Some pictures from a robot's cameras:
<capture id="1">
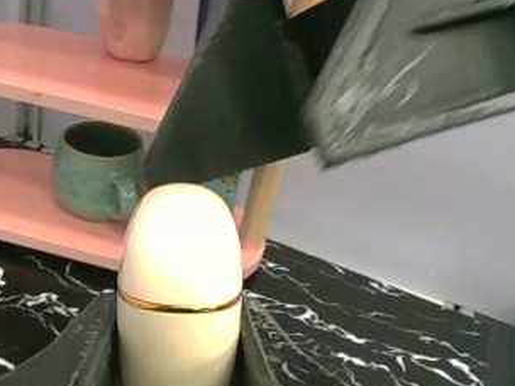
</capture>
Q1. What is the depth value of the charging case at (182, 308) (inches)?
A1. About 4.3 in.

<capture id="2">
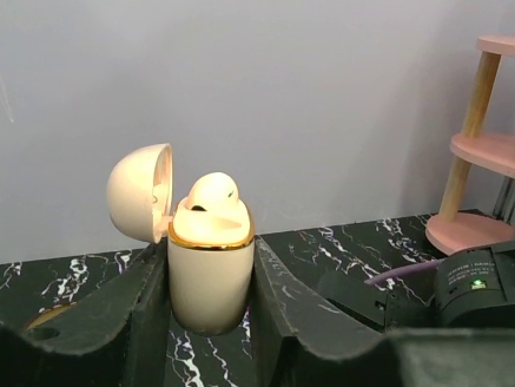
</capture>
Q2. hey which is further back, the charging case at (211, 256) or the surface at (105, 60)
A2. The surface at (105, 60).

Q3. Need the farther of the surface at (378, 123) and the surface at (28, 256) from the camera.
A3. The surface at (378, 123).

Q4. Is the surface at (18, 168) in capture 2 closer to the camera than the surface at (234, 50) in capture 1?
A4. No.

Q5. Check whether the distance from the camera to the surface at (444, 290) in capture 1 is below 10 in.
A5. No.

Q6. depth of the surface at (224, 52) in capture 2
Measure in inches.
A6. About 26.9 in.

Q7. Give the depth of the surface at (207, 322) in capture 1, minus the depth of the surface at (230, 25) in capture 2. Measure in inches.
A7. -22.0 in.

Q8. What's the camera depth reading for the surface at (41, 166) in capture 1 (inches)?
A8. About 31.9 in.

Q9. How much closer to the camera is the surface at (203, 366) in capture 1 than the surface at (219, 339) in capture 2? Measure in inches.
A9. 19.1 in.

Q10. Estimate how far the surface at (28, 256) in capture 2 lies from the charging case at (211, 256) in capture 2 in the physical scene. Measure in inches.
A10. About 27.8 in.

